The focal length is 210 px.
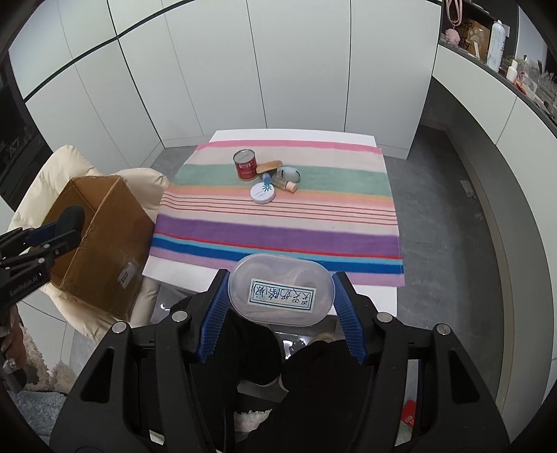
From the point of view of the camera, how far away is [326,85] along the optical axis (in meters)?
0.929

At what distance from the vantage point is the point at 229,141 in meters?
0.652

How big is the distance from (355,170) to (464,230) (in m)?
0.910

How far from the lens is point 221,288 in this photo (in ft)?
0.320

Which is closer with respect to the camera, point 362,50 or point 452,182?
point 362,50

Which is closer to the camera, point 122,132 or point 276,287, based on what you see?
point 276,287

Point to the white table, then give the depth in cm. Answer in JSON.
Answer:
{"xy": [223, 134], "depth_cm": 68.3}

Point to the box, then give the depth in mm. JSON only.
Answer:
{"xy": [101, 240], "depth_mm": 315}

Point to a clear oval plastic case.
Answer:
(281, 289)

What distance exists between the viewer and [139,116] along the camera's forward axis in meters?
1.165

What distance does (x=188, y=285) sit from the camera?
15.63 inches

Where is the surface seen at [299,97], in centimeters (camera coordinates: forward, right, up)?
(102.6, 11.0, 66.3)

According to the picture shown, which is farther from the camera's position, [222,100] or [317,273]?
[222,100]

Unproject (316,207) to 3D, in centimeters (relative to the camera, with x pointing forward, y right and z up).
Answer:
(47.6, 8.3, 2.9)

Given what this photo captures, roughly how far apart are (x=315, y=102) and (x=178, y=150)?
1.070 meters

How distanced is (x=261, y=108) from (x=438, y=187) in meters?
1.165

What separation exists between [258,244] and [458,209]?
1.208 metres

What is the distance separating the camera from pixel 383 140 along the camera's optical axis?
1.122m

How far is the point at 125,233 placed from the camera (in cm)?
38.5

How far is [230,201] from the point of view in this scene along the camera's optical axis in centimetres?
50.7
